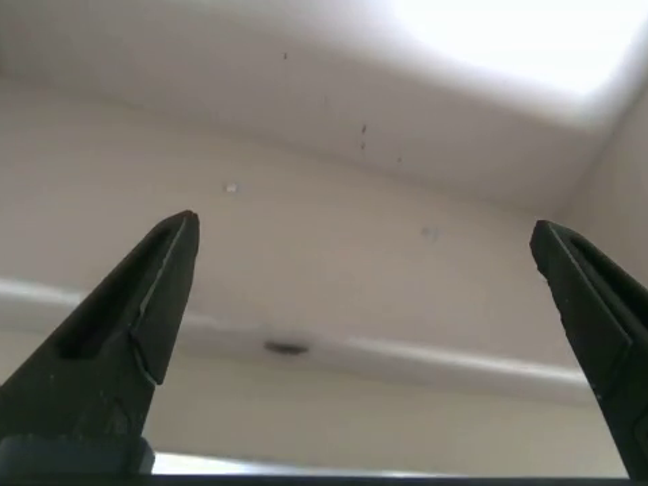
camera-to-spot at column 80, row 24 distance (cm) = 21
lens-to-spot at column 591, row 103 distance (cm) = 24
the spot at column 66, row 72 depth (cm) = 23
